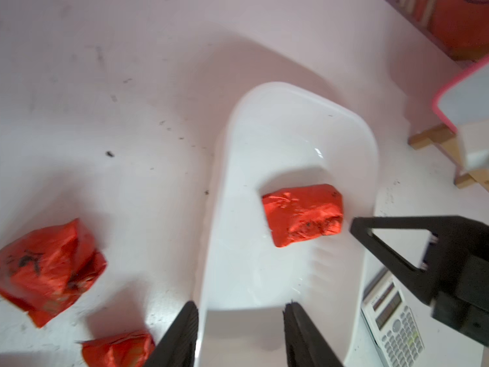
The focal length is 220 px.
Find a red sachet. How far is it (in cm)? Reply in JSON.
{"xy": [48, 267], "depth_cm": 12.8}
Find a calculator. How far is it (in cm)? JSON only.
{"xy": [390, 320], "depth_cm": 31.7}
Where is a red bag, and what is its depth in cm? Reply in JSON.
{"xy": [115, 356], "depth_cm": 16.1}
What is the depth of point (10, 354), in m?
0.16
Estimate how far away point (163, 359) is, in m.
0.06
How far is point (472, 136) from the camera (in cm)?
16.0
